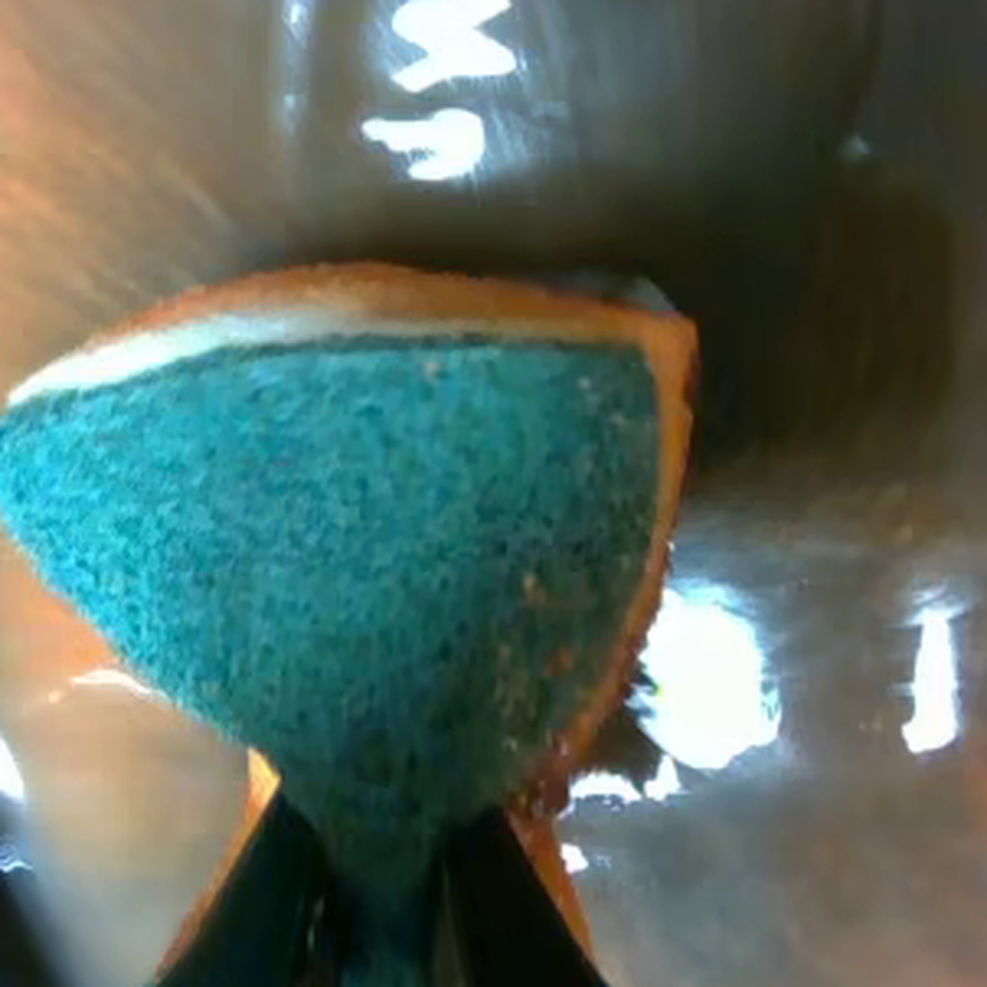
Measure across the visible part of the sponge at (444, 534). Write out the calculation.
Actual size ≈ 4.4 cm
Endpoints: (212, 285), (606, 708)
Size in the image = √((606 − 212)² + (708 − 285)²) = 578 px
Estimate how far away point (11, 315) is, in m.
0.12
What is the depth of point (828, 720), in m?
0.12
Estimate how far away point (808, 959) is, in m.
0.13
